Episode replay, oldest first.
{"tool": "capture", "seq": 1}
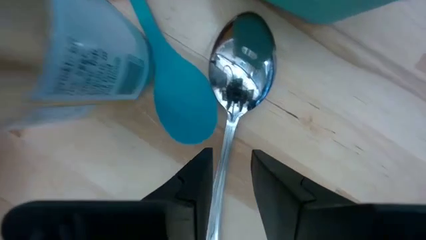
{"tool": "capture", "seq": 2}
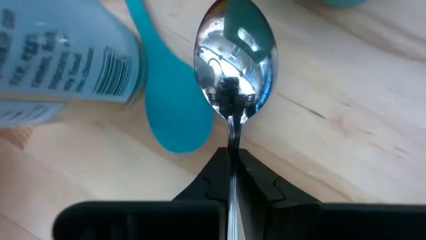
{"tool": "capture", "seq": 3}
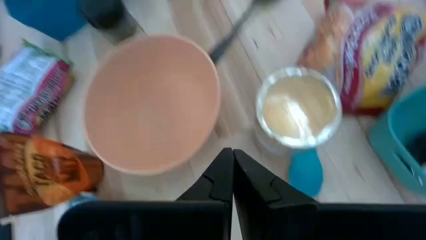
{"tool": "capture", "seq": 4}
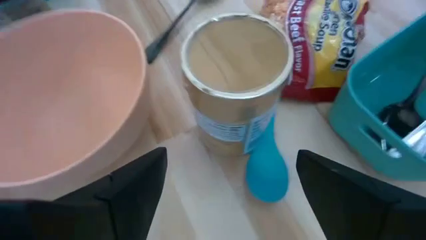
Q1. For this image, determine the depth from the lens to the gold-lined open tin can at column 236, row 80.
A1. 11.1 centimetres

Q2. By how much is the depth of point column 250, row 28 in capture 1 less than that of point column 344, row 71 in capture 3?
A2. 9.3 centimetres

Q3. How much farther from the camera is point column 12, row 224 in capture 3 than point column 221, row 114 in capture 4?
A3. 16.9 centimetres

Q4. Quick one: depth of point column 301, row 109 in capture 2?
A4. 11.9 centimetres

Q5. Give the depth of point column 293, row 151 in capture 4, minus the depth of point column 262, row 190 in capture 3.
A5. 13.7 centimetres

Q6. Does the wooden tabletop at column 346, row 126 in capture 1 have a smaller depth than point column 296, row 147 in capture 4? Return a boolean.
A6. true

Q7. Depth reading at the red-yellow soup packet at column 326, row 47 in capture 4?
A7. 19.1 centimetres

